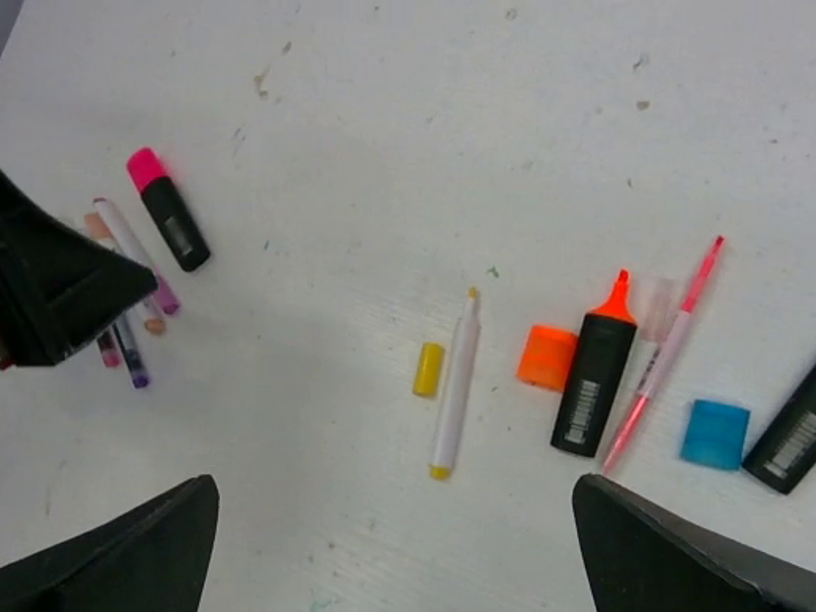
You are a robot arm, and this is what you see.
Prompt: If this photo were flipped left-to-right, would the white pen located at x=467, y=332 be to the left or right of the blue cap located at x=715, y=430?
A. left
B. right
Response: B

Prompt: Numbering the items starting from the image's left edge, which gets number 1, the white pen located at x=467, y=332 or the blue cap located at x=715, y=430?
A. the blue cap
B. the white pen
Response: B

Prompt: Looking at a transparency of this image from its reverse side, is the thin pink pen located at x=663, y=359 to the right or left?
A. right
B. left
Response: B

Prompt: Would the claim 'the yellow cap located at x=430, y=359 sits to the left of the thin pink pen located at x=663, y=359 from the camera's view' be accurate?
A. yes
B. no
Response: A

